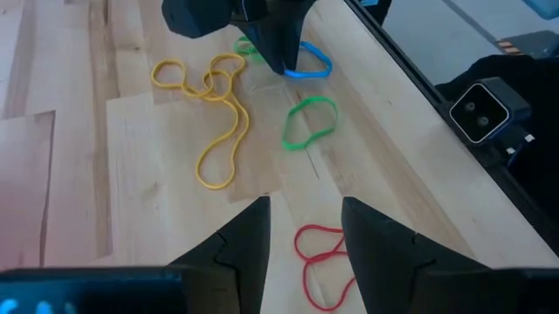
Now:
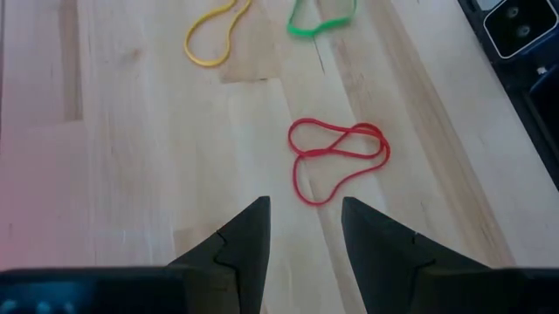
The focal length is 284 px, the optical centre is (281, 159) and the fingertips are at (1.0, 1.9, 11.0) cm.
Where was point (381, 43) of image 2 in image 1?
[365, 144]
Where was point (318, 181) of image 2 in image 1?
[327, 285]
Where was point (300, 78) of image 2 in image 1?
[299, 187]
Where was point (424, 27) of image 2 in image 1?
[399, 124]
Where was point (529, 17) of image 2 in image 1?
[485, 111]
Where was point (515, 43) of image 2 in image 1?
[481, 130]
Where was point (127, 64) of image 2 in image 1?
[148, 198]
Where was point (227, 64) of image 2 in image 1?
[234, 184]
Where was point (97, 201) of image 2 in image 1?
out of view
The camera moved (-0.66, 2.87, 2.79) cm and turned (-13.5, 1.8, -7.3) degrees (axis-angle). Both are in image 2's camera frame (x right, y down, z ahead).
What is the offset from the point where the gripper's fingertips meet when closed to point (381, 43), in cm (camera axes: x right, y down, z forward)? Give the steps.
Match in image 1: (365, 144)
Lens distortion: small
With the camera's turn undone = (365, 144) rotated by (13.5, -1.8, 7.3) degrees = (364, 86)
Shift in y = 86 - 43 = 43 px
Pixels from centre = 86 - 159 = -73 px
Depth = (focal length * move down - pixels from centre * move ahead) / shift = (284 * 2.87 - (-73) * 2.79) / 43 = (815.08 - (-203.67)) / 43 = 1018.75 / 43 = 23.7 cm
Right of the camera = (x - centre x) * depth / focal length = (381 - 281) * 23.7 / 284 = 8.3 cm
Down from the camera = (y - centre y) * depth / focal length = (43 - 159) * 23.7 / 284 = -9.7 cm
From the fingertips = (right, down, depth) - fingertips = (8.3, -9.7, 23.7) - (1.0, 1.9, 11.0) = (7.3, -11.6, 12.7) cm
Between the fingers? no
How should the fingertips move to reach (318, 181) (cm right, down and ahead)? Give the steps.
Match in image 1: (327, 285)
Lens distortion: small
With the camera's turn undone = (327, 285) rotated by (13.5, -1.8, 7.3) degrees = (304, 215)
Shift in y = 215 - 181 = 34 px
Pixels from centre = 215 - 159 = 56 px
Depth = (focal length * move down - pixels from centre * move ahead) / shift = (284 * 2.87 - 56 * 2.79) / 34 = (815.08 - 156.24) / 34 = 658.84 / 34 = 19.4 cm
Right of the camera = (x - centre x) * depth / focal length = (318 - 281) * 19.4 / 284 = 2.5 cm
Down from the camera = (y - centre y) * depth / focal length = (181 - 159) * 19.4 / 284 = 1.5 cm
From the fingertips = (right, down, depth) - fingertips = (2.5, 1.5, 19.4) - (1.0, 1.9, 11.0) = (1.5, -0.4, 8.4) cm
Between the fingers? no
